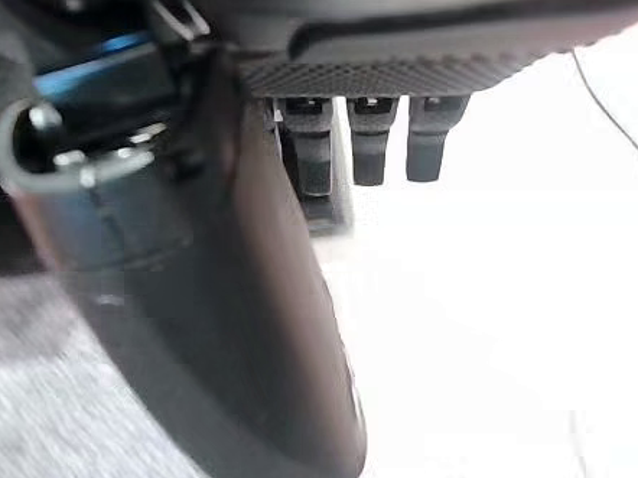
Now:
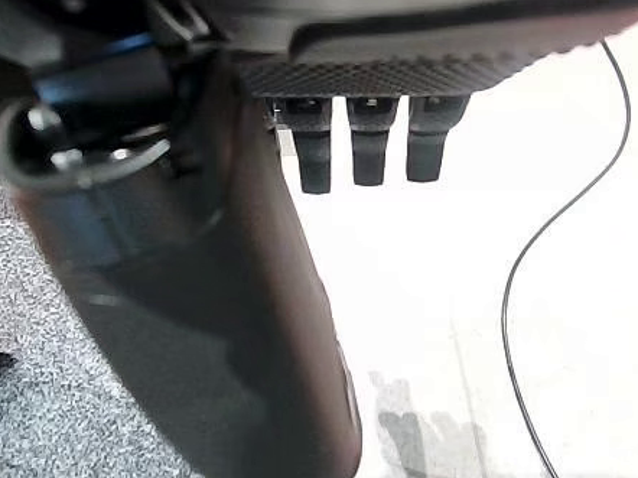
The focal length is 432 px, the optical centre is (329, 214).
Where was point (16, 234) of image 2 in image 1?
[49, 371]
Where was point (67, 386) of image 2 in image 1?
out of view
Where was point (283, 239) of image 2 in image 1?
on the gripper
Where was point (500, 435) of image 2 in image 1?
out of view
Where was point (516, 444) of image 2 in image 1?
out of view
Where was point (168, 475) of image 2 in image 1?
out of view
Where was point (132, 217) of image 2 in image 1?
on the gripper
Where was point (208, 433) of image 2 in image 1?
on the gripper
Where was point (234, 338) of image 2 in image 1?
on the gripper
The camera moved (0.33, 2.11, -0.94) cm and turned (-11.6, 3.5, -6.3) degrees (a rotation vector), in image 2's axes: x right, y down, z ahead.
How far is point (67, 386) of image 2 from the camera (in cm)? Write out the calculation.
Same point in image 1: out of view, so can't triangulate
Depth by eye ≈ 50.0 cm
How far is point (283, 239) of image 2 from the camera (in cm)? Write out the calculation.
Same point in image 1: it moves with the camera, so can't triangulate
Depth by eye ≈ 6.6 cm
